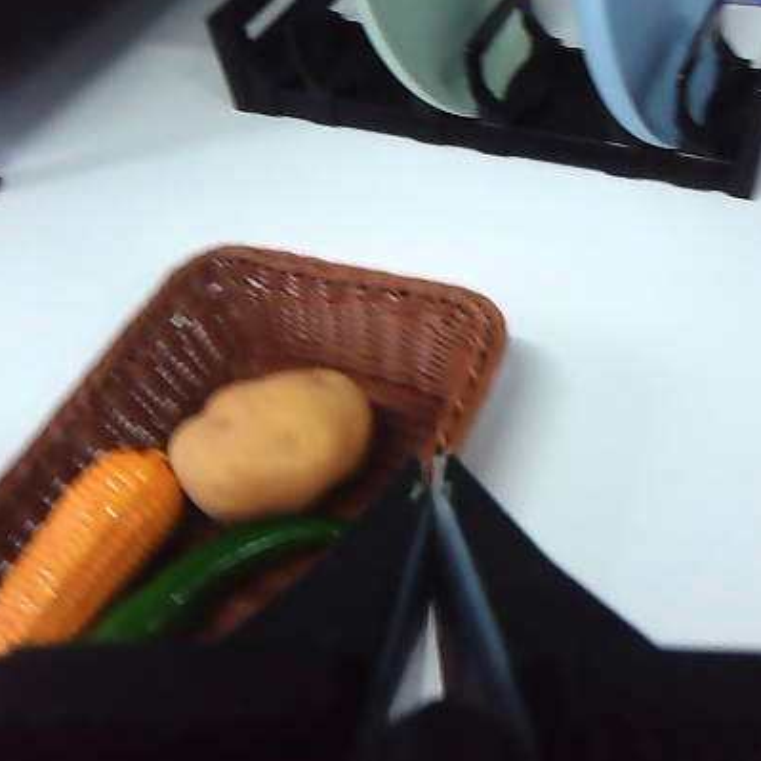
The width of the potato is 0.063 m.
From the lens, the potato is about 0.375 m away.
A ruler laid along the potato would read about 0.092 m.
